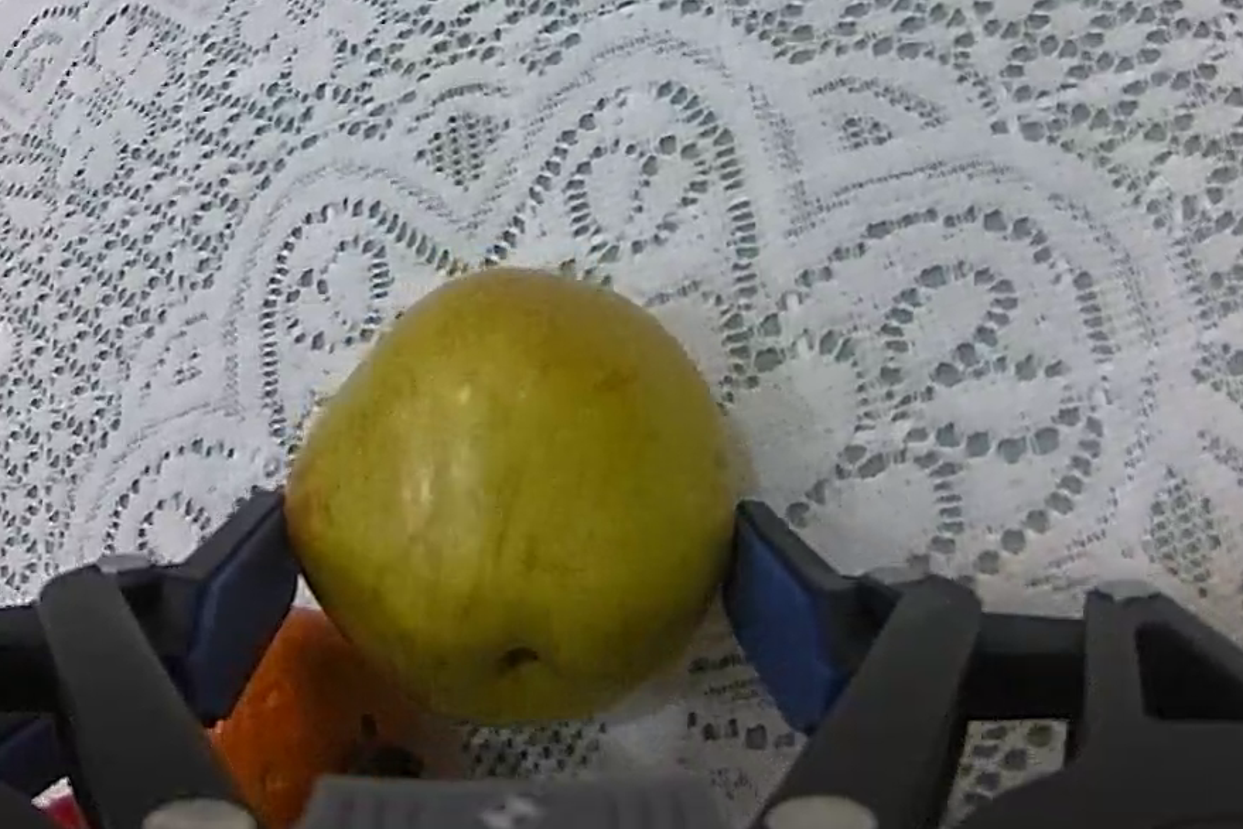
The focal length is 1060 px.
how wide the yellow fruit near (509,502) is (meters)?
=> 0.054
Looking at this photo, what's the depth of the yellow fruit near (509,502) (meters)?
=> 0.119
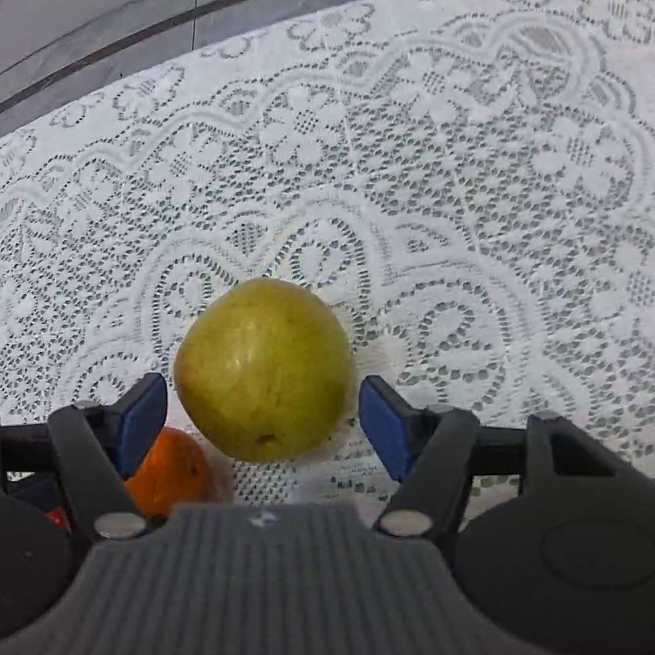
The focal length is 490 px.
Looking at this photo, what's the depth of the yellow fruit near (263,366) (meters)?
=> 0.152
